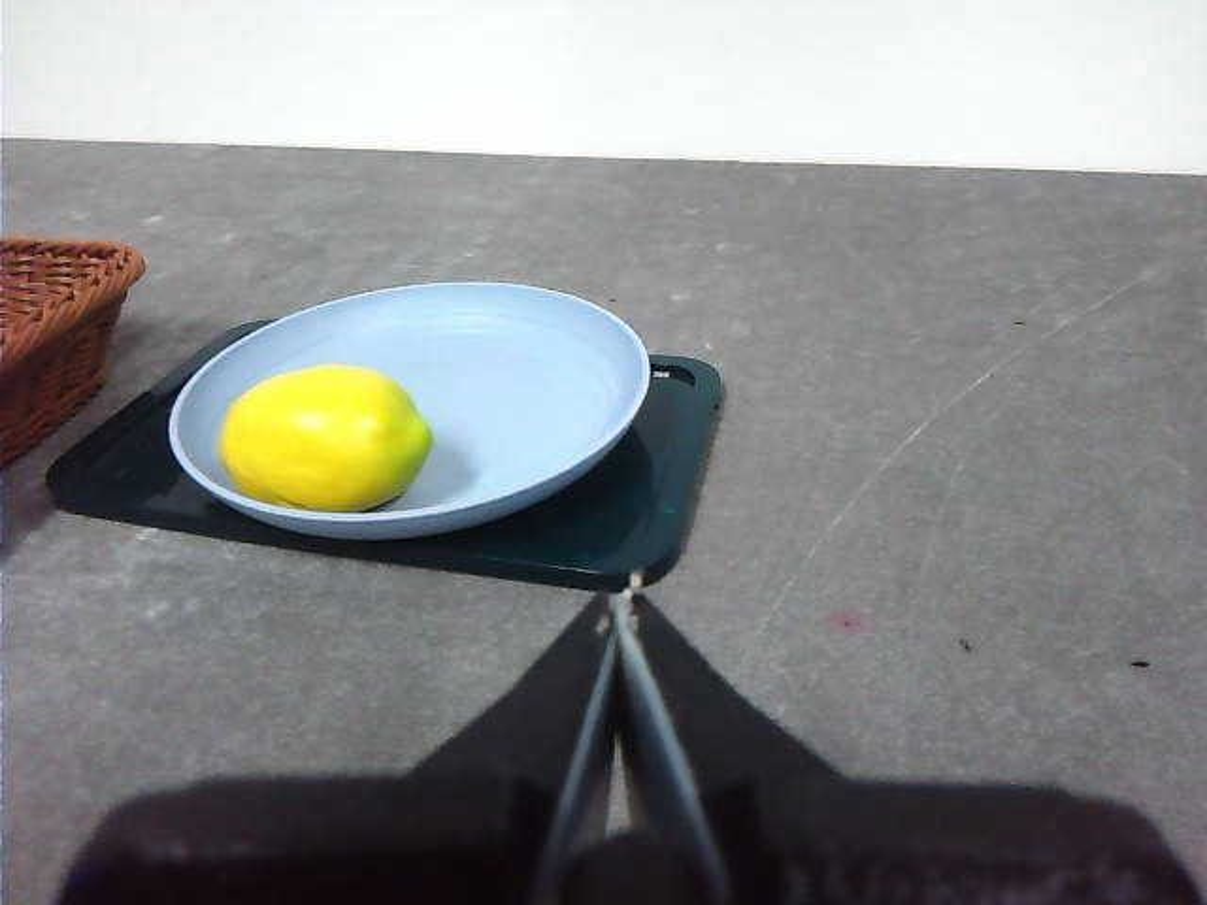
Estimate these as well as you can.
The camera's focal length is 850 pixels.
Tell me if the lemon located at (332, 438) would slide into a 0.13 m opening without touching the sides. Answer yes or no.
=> yes
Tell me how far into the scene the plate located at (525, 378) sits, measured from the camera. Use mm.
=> About 404 mm.
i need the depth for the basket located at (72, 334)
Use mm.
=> 379 mm.
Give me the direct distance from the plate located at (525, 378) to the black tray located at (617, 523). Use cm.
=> About 11.1 cm apart.
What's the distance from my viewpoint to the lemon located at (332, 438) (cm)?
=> I'd estimate 29.7 cm.
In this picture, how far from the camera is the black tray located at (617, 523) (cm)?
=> Around 32.4 cm.
